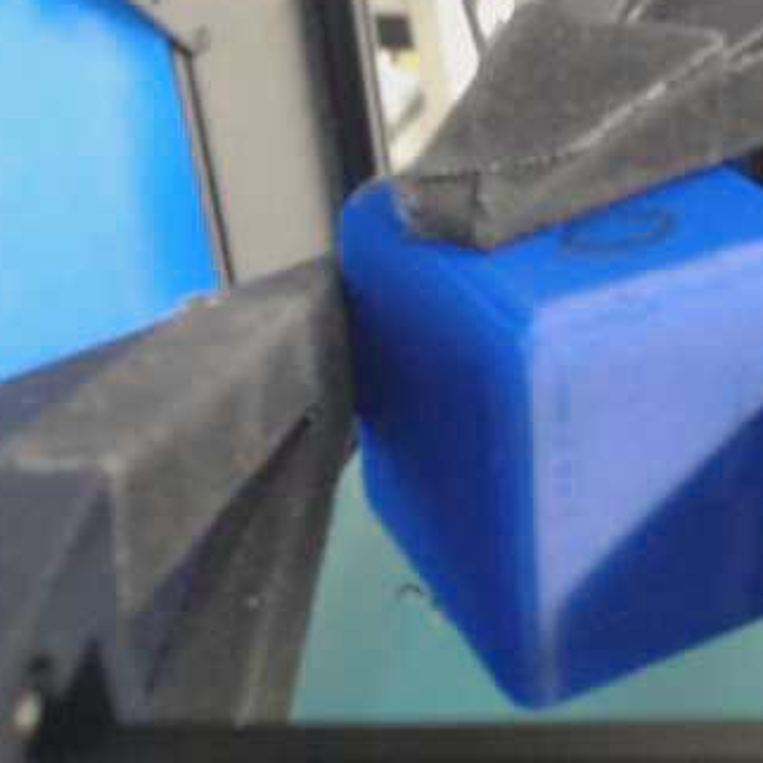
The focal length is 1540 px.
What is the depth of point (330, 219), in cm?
78.3
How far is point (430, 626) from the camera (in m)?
0.715
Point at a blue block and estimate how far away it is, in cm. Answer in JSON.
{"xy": [586, 434], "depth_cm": 12.0}
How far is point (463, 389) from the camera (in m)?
0.124
